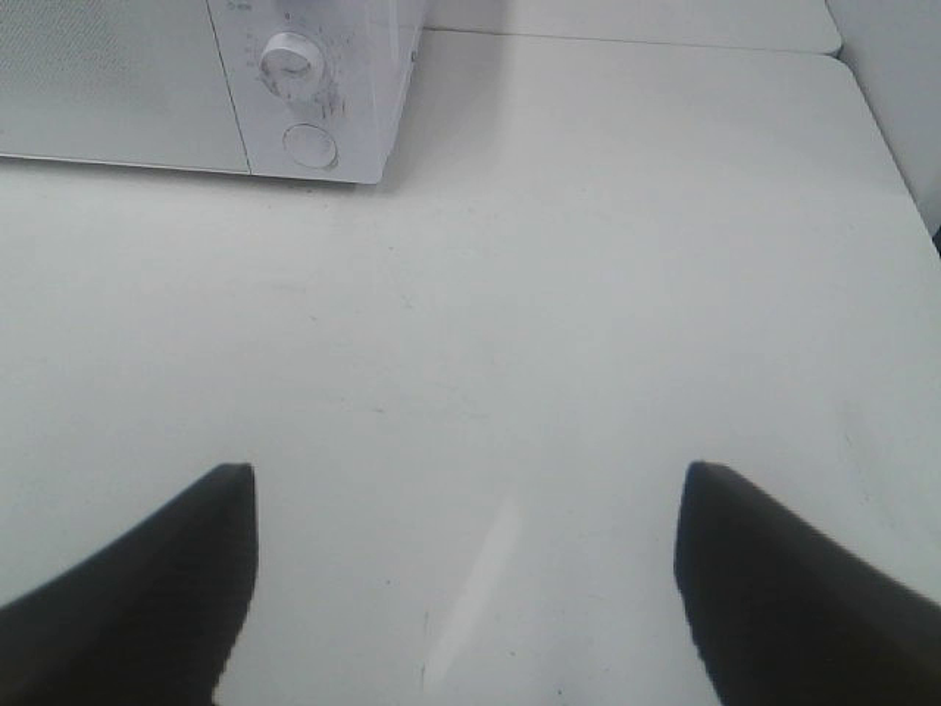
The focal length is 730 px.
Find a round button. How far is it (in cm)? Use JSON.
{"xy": [312, 147], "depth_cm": 49.8}
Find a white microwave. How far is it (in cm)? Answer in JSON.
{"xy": [243, 87], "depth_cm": 46.8}
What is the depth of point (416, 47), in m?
0.623
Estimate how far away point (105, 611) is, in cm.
7.5
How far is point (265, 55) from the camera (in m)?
0.430
